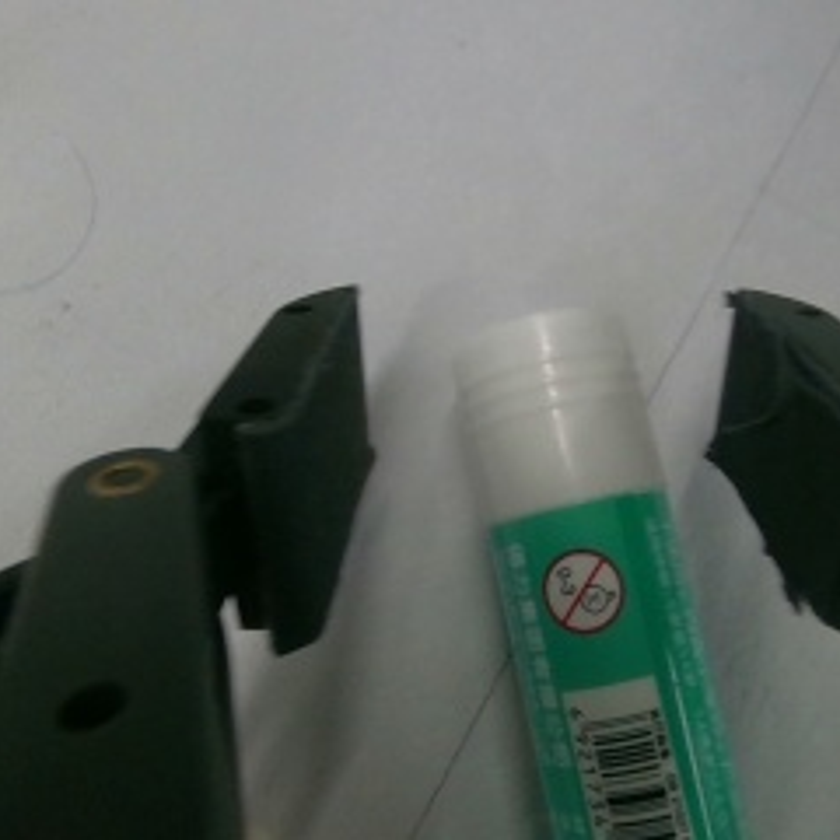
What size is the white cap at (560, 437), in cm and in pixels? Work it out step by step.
Physical size ~ 2.5 cm
Endpoints: (533, 315), (575, 503)
Apparent size = sqrt((575 - 533)**2 + (503 - 315)**2) = 193 px
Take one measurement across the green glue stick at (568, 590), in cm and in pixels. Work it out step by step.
Physical size ~ 2.3 cm
Endpoints: (505, 604), (679, 566)
Apparent size = sqrt((679 - 505)**2 + (604 - 566)**2) = 178 px
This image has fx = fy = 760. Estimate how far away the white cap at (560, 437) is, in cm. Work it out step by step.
Depth = focal length * physical size / apparent size = 760 * 2.5 / 193 = 9.8 cm
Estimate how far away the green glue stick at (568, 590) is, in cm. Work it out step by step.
Depth = focal length * physical size / apparent size = 760 * 2.3 / 178 = 9.8 cm
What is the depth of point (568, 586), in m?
0.093
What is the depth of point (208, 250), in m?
0.122
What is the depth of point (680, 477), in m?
0.122
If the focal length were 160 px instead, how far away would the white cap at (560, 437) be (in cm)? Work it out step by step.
Depth = focal length * physical size / apparent size = 160 * 2.5 / 193 = 2.1 cm
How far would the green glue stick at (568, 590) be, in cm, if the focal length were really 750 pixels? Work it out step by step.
Depth = focal length * physical size / apparent size = 750 * 2.3 / 178 = 9.7 cm
